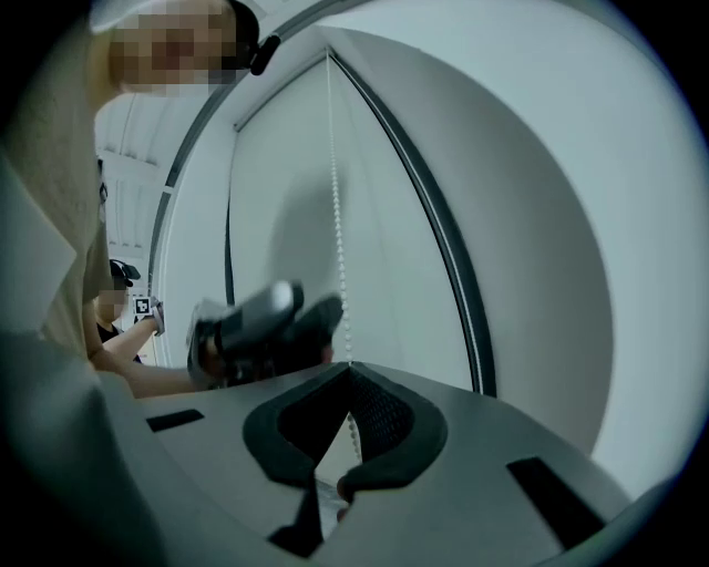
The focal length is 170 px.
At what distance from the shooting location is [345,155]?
0.380 metres

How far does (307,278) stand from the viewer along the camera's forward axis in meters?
0.410

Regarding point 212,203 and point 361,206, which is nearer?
point 361,206

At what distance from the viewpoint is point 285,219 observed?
0.462 meters

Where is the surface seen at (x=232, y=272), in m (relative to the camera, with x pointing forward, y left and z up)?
(0.616, 0.504, 0.037)

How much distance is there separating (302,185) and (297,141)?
22.1cm

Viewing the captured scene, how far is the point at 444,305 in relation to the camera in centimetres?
27.1

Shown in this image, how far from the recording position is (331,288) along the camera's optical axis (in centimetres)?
37.7

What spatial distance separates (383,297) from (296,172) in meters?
0.463

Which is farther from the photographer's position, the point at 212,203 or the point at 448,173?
the point at 212,203

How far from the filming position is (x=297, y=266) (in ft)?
1.404

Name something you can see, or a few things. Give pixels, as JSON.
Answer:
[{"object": "bead chain", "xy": [338, 223]}]

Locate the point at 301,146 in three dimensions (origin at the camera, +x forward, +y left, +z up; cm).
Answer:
(45.8, 16.8, 45.1)

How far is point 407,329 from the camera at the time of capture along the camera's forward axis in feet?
0.979

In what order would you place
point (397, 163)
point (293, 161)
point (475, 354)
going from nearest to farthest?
point (475, 354) < point (397, 163) < point (293, 161)

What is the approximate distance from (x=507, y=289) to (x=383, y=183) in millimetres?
315

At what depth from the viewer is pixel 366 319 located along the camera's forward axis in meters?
0.336

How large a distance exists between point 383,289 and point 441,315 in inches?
4.59
